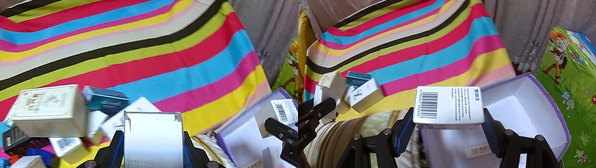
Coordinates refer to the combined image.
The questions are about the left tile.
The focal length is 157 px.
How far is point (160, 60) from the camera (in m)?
0.369
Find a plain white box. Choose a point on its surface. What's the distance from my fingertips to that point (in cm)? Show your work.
Where the fingertips would meet: pixel (150, 134), depth: about 13.1 cm
Plain white box: pixel (152, 144), depth: about 10.3 cm
Forward = object depth - fingertip depth = 10.3 - 13.1 = -2.8 cm
Right of the fingertips: about 0.2 cm
Down from the fingertips: about 0.0 cm
Distance = sqrt(forward^2 + right^2 + down^2) = sqrt((-2.8)^2 + 0.2^2 + 0.0^2) = 2.8 cm
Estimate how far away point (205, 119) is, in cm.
26.9
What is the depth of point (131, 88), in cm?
30.5
